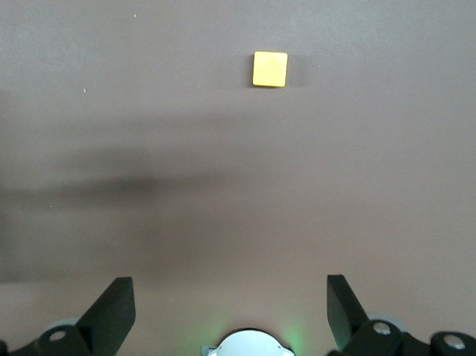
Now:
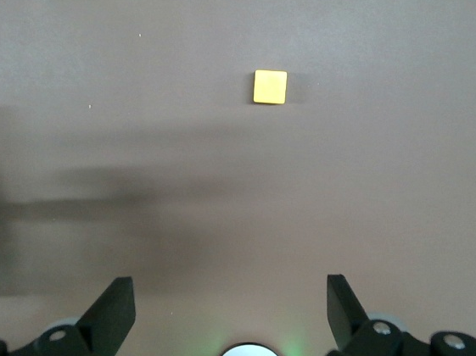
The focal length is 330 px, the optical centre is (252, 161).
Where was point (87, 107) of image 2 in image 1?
[82, 91]
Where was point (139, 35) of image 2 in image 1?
[134, 15]
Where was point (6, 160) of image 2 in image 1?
[0, 146]
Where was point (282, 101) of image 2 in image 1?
[282, 84]
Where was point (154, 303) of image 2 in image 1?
[153, 291]
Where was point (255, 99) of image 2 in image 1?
[255, 82]
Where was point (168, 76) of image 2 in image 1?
[164, 59]
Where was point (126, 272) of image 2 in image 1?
[125, 262]
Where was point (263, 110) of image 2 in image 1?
[263, 94]
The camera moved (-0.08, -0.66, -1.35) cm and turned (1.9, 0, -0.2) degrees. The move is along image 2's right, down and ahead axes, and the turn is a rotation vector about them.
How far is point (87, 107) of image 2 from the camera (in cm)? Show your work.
In image 1: (82, 91)
Lens distortion: small
Corrected for the turn = (82, 91) rotated by (-1.9, 0, 0.2) degrees = (83, 102)
Shift in y = 102 - 107 = -5 px, too small to triangulate
Depth: about 58.2 cm
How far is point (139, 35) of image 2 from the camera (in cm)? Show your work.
In image 1: (134, 15)
Lens distortion: small
Corrected for the turn = (134, 15) rotated by (-1.9, 0, 0.2) degrees = (136, 27)
Shift in y = 27 - 35 = -8 px, too small to triangulate
Depth: about 55.1 cm
